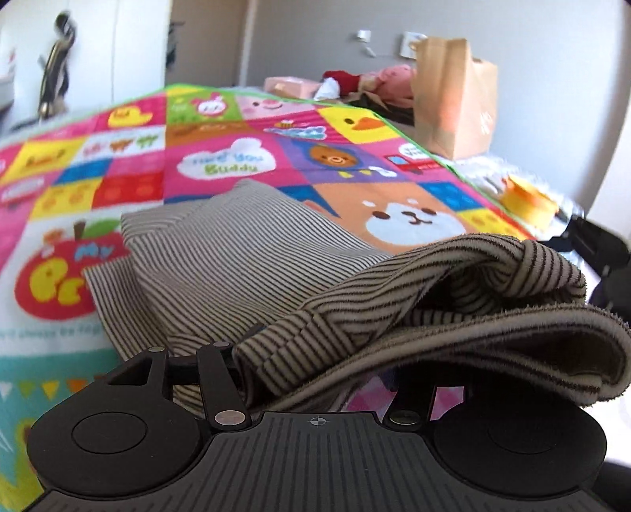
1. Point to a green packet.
I can't find the green packet in this picture.
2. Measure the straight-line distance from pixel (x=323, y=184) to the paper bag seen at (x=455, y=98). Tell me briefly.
Around 506 mm.
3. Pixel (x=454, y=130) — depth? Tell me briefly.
Around 653 mm.
